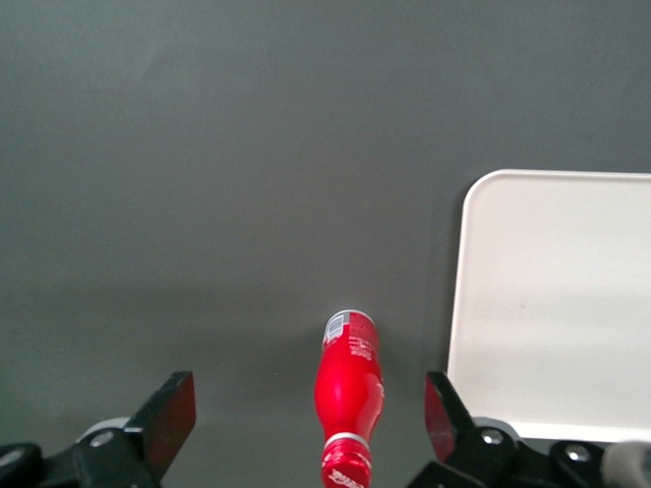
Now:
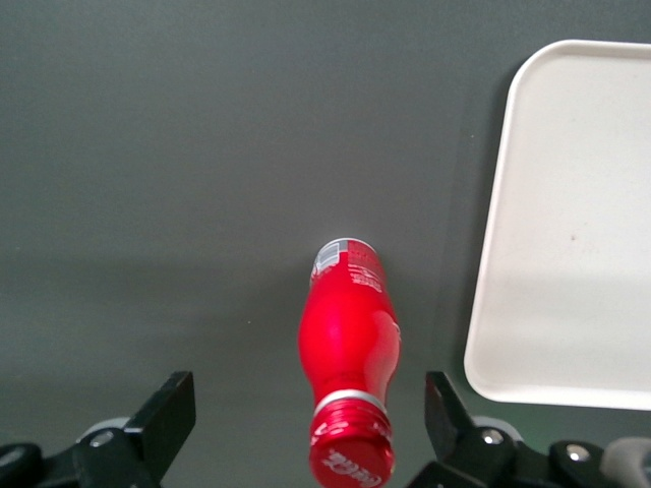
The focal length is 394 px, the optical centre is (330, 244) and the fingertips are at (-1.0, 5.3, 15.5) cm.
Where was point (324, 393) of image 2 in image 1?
[330, 434]
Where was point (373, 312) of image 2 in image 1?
[365, 374]
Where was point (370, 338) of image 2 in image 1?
[361, 396]
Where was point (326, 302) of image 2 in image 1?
[332, 368]
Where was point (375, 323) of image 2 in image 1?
[365, 384]
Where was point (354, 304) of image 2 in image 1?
[351, 371]
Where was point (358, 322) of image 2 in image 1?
[353, 384]
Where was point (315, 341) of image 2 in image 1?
[324, 398]
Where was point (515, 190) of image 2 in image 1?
[474, 272]
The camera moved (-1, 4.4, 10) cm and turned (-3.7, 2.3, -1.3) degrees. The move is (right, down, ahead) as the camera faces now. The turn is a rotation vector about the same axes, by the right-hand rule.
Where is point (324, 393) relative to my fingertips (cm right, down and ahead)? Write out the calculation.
Match in image 1: (330, 434)
Lens distortion: small
Corrected for the turn = (330, 434) rotated by (3.7, -2.3, 1.3) degrees = (310, 403)
Parallax in x = 310 - 324 = -14 px
Pixels from centre = 310 - 330 = -20 px
Depth = (focal length * move right - pixels from centre * move ahead) / parallax = (394 * (-1) - (-20) * 10) / (-14) = (-394 - (-200)) / (-14) = -194 / (-14) = 13.9 cm
Right of the camera = (x - centre x) * depth / focal length = (324 - 330) * 13.9 / 394 = -0.2 cm
Down from the camera = (y - centre y) * depth / focal length = (393 - 244) * 13.9 / 394 = 5.3 cm
From the fingertips = (right, down, depth) - fingertips = (-0.2, 5.3, 13.9) - (-1.0, 5.3, 15.5) = (0.8, 0.0, -1.6) cm
If I closed now, would that point be between the fingertips? yes
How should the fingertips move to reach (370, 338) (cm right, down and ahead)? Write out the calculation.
Match in image 1: (361, 396)
Lens distortion: small
Corrected for the turn = (361, 396) rotated by (3.7, -2.3, 1.3) degrees = (342, 368)
Parallax in y = 368 - 338 = 30 px
Pixels from centre = 368 - 244 = 124 px
Depth = (focal length * move down - pixels from centre * move ahead) / parallax = (394 * 4.4 - 124 * 10) / 30 = (1733.6 - 1240) / 30 = 493.6 / 30 = 16.5 cm
Right of the camera = (x - centre x) * depth / focal length = (370 - 330) * 16.5 / 394 = 1.7 cm
Down from the camera = (y - centre y) * depth / focal length = (338 - 244) * 16.5 / 394 = 3.9 cm
From the fingertips = (right, down, depth) - fingertips = (1.7, 3.9, 16.5) - (-1.0, 5.3, 15.5) = (2.7, -1.4, 1.0) cm
If I closed now, would that point be between the fingertips? maybe
